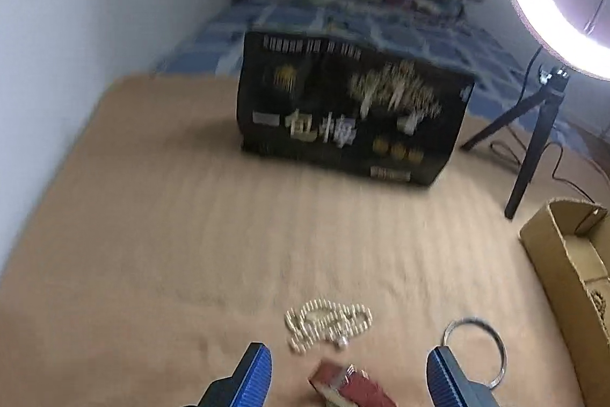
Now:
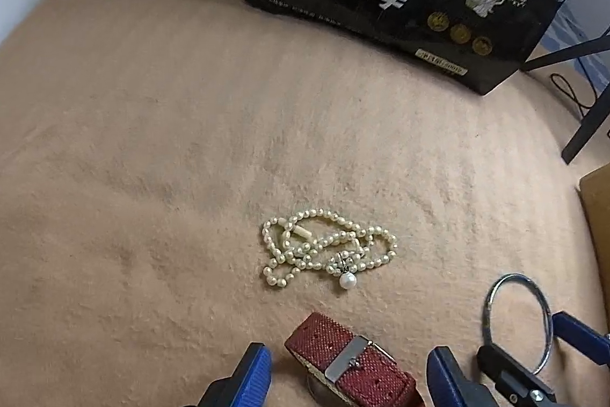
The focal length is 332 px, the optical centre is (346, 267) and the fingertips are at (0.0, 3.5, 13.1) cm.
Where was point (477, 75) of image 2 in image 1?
[420, 171]
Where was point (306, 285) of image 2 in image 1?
[318, 350]
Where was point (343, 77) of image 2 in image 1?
[322, 203]
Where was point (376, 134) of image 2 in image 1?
[350, 242]
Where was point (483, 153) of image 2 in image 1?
[429, 238]
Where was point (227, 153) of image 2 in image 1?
[255, 272]
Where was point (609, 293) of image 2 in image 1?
[560, 312]
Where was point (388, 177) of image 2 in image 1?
[361, 272]
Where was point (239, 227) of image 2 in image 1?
[271, 320]
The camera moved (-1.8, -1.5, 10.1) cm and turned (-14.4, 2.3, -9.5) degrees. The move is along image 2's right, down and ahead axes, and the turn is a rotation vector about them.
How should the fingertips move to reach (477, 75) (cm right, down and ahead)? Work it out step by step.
Same point in image 1: (420, 171)
Lens distortion: too large to triangulate
Depth by eye ~ 23.2 cm
Right of the camera ~ 11.2 cm
Down from the camera ~ -16.4 cm
Offset = (right, down, depth) - fingertips = (11.2, -16.4, 23.2) - (0.0, 3.5, 13.1) = (11.2, -19.9, 10.1) cm
If I closed now, would that point be between the fingertips? no
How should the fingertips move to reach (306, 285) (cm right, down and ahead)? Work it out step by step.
Same point in image 1: (318, 350)
Lens distortion: small
With the camera's turn undone = (318, 350) rotated by (14.4, -2.3, 9.5) degrees = (299, 259)
Disparity in y = 259 - 285 = -26 px
Pixels from centre = 259 - 267 = -8 px
Depth = (focal length * move down - pixels from centre * move ahead) / disparity = (332 * (-1.5) - (-8) * 10.1) / (-26) = (-498 - (-80.8)) / (-26) = -417.2 / (-26) = 16.0 cm
Right of the camera = (x - centre x) * depth / focal length = (306 - 346) * 16.0 / 332 = -1.9 cm
Down from the camera = (y - centre y) * depth / focal length = (285 - 267) * 16.0 / 332 = 0.9 cm
Offset = (right, down, depth) - fingertips = (-1.9, 0.9, 16.0) - (0.0, 3.5, 13.1) = (-1.9, -2.6, 2.9) cm
If I closed now, would that point be between the fingertips? no
